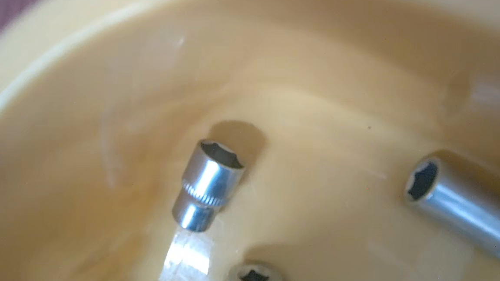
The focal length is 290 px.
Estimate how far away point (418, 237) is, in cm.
9.0
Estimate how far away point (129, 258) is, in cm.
9.7
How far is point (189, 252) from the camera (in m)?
0.097
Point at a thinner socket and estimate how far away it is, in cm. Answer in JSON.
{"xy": [214, 169], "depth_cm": 8.2}
